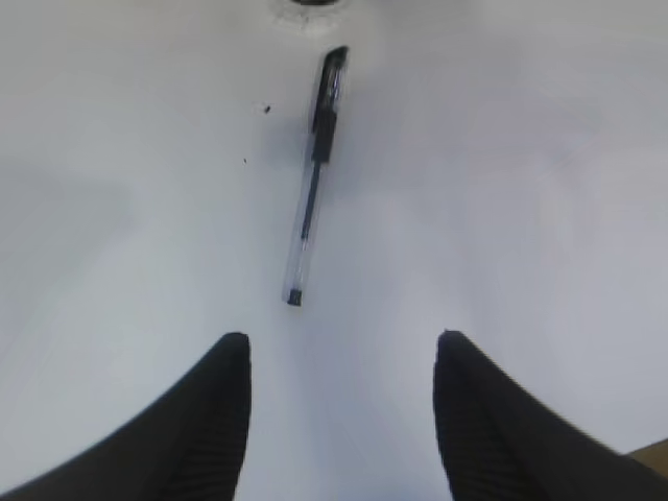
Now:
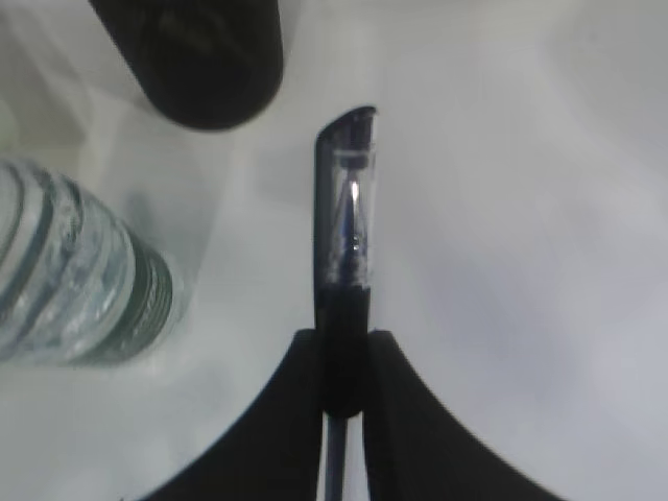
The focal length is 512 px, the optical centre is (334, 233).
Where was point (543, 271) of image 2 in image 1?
[610, 83]
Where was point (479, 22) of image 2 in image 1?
out of view
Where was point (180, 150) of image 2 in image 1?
out of view
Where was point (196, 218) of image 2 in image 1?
out of view
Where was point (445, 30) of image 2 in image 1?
out of view
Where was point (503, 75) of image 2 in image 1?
out of view
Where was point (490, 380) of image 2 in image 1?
[545, 142]
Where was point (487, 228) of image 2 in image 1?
[585, 35]
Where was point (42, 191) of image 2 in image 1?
out of view
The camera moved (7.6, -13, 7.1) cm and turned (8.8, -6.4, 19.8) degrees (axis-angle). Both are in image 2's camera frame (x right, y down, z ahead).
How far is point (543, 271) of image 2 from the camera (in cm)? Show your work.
Match in image 1: (610, 83)
Lens distortion: small
With the camera's turn undone = (610, 83) rotated by (-8.8, 6.4, -19.8) degrees = (616, 63)
Disparity in y = 63 - 271 = -208 px
Pixels from centre = 63 - 233 = -170 px
Depth = (focal length * move down - pixels from centre * move ahead) / disparity = (512 * (-13) - (-170) * 7.1) / (-208) = (-6656 - (-1207)) / (-208) = -5449 / (-208) = 26.2 cm
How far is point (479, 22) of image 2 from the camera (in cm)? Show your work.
Match in image 1: out of view, so can't triangulate
Estimated depth: about 29.9 cm
